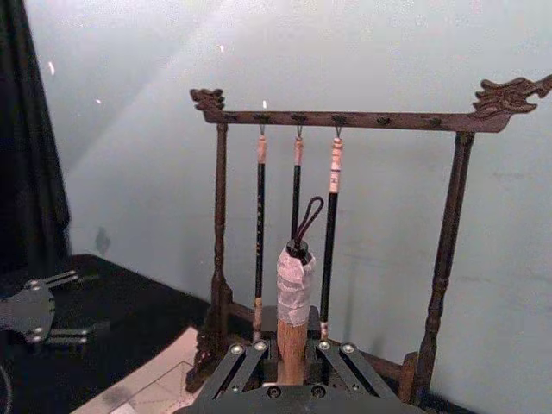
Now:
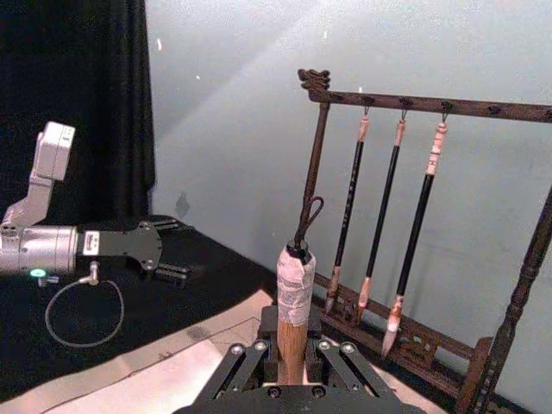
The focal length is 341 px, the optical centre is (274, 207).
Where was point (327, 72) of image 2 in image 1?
[219, 91]
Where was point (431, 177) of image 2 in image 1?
[335, 195]
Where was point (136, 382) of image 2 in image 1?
out of view
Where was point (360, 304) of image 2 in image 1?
hidden
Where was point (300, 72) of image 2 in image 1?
[192, 92]
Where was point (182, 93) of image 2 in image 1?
[84, 120]
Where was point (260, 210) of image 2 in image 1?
[184, 238]
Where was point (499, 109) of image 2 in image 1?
[388, 120]
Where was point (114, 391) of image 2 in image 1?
out of view
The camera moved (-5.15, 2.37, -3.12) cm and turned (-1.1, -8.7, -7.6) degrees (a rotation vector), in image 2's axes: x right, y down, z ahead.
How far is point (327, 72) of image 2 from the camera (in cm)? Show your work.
Match in image 1: (219, 91)
Lens distortion: small
Corrected for the turn = (219, 91) rotated by (1.1, 8.7, 7.6) degrees = (287, 82)
Parallax in x = 287 - 327 = -40 px
Pixels from centre = 287 - 274 = 13 px
Depth = (focal length * move right - pixels from centre * move ahead) / parallax = (341 * (-5.15) - 13 * (-3.12)) / (-40) = (-1756.15 - (-40.56)) / (-40) = -1715.59 / (-40) = 42.9 cm
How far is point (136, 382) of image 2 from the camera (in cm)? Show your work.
Match in image 1: out of view, so can't triangulate
Depth by eye: about 38.6 cm
